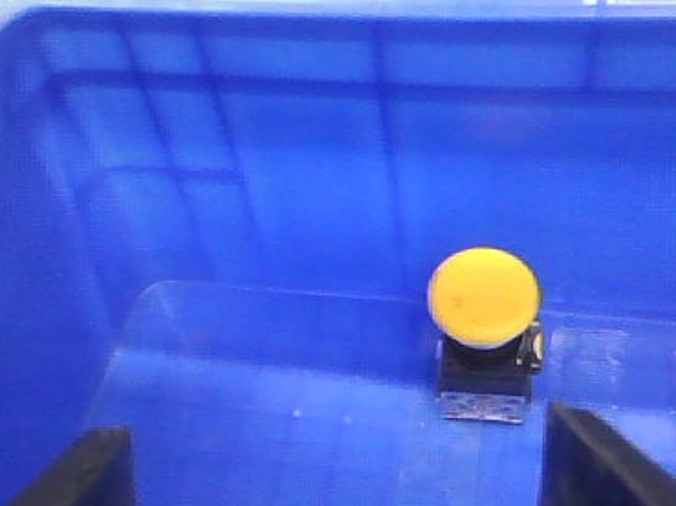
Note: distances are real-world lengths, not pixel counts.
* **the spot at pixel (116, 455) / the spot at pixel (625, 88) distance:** 22.7 cm
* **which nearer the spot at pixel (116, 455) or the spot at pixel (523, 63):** The spot at pixel (116, 455)
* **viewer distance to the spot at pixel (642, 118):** 29.2 cm
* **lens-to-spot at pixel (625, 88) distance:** 28.4 cm
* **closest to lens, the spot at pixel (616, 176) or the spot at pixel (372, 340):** The spot at pixel (616, 176)
